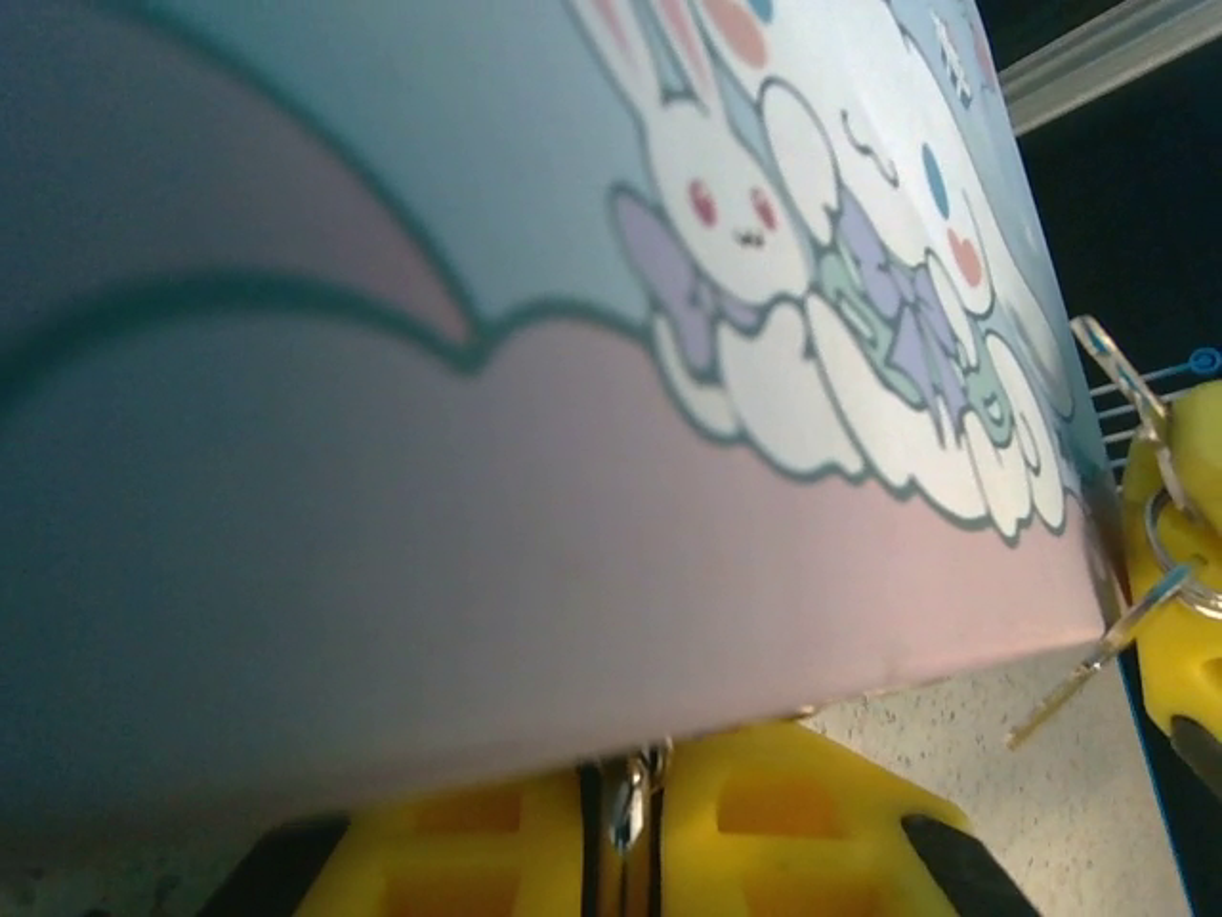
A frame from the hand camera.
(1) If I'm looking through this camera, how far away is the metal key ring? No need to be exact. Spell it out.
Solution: three inches
